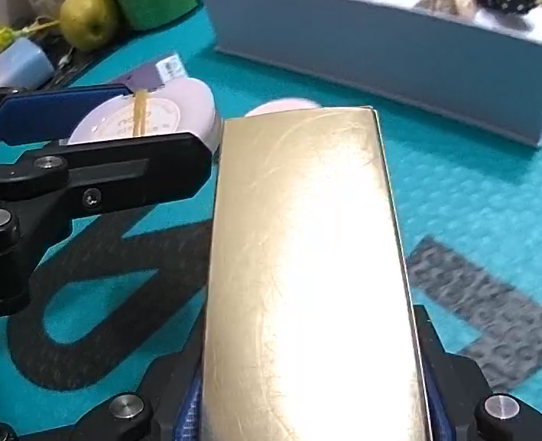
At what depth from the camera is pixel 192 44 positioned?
33.0cm

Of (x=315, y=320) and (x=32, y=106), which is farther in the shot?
(x=32, y=106)

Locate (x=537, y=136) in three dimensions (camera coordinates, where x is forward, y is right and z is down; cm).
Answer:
(19.4, 12.5, -3.8)

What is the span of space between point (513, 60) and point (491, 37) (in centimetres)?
1.4

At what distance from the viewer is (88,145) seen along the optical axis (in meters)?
0.111

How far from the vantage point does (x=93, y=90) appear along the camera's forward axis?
0.531ft

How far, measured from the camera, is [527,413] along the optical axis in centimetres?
7.0

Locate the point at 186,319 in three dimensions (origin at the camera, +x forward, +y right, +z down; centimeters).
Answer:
(19.5, -3.6, 4.2)

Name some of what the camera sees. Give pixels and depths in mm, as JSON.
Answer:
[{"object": "scuffed gold box", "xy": [316, 311], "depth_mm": 94}]

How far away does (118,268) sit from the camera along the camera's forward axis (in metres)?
0.221

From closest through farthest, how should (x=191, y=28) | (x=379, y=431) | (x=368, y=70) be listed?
1. (x=379, y=431)
2. (x=368, y=70)
3. (x=191, y=28)

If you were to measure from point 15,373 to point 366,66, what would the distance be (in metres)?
0.237

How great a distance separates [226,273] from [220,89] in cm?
20.6

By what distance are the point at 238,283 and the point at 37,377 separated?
0.494ft

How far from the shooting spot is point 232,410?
0.084m

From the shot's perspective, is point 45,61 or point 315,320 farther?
point 45,61

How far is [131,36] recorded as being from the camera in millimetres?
370

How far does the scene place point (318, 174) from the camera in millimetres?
115
